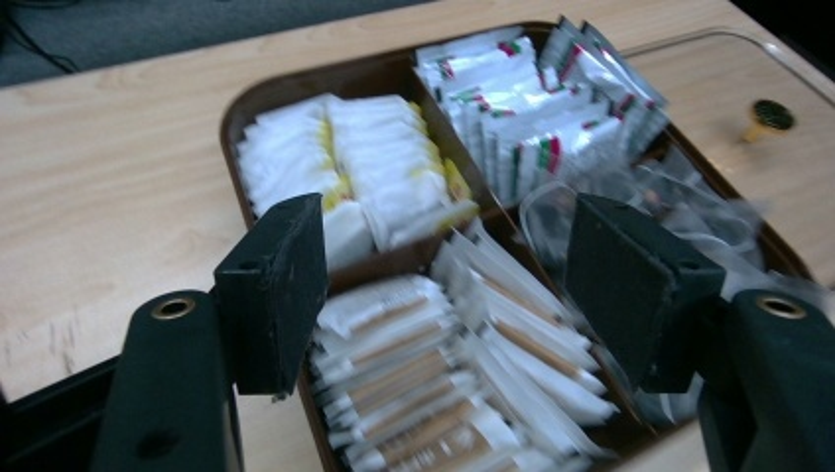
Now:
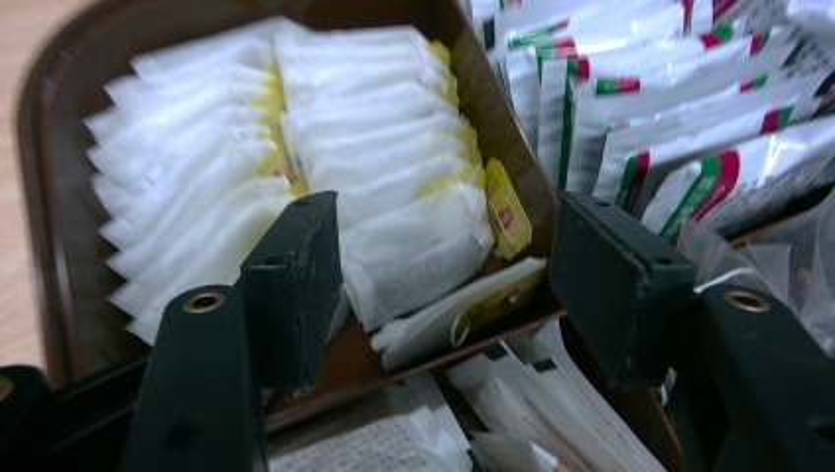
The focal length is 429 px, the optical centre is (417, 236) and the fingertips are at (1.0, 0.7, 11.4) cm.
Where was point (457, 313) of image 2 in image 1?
[431, 227]
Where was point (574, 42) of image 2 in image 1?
[482, 96]
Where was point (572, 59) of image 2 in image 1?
[481, 104]
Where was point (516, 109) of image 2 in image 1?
[457, 132]
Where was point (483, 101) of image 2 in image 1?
[440, 130]
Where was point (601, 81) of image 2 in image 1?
[494, 111]
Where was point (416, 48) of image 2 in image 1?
[401, 105]
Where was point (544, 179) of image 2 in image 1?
[477, 168]
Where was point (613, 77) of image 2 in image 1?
[500, 109]
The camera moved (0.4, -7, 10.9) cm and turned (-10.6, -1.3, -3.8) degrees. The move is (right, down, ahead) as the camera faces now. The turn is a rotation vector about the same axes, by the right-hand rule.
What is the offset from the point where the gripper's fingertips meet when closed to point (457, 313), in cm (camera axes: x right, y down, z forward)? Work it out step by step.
In image 1: (431, 227)
Lens distortion: small
Corrected for the turn = (431, 227) rotated by (10.6, 1.3, 3.8) degrees = (444, 148)
Parallax in y = 148 − 313 = -165 px
Pixels from centre = 148 − 236 = -88 px
Depth = (focal length × move down − pixels from centre × move ahead) / parallax = (429 × (-7) − (-88) × 10.9) / (-165) = (-3003 − (-959.2)) / (-165) = -2043.8 / (-165) = 12.4 cm
Right of the camera = (x − centre x) × depth / focal length = (457 − 417) × 12.4 / 429 = 1.2 cm
Down from the camera = (y − centre y) × depth / focal length = (313 − 236) × 12.4 / 429 = 2.2 cm
Offset = (right, down, depth) − fingertips = (1.2, 2.2, 12.4) − (1.0, 0.7, 11.4) = (0.2, 1.5, 1.0) cm
Between the fingers? maybe
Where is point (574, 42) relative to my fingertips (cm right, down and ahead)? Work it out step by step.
In image 1: (482, 96)
Lens distortion: small
Corrected for the turn = (482, 96) rotated by (10.6, 1.3, 3.8) degrees = (511, 6)
Parallax in x = 511 − 574 = -63 px
Pixels from centre = 511 − 417 = 94 px
Depth = (focal length × move right − pixels from centre × move ahead) / parallax = (429 × 0.4 − 94 × 10.9) / (-63) = (171.6 − 1024.6) / (-63) = -853 / (-63) = 13.5 cm
Right of the camera = (x − centre x) × depth / focal length = (574 − 417) × 13.5 / 429 = 4.9 cm
Down from the camera = (y − centre y) × depth / focal length = (42 − 236) × 13.5 / 429 = -6.1 cm
Offset = (right, down, depth) − fingertips = (4.9, -6.1, 13.5) − (1.0, 0.7, 11.4) = (3.9, -6.8, 2.1) cm
Between the fingers? no
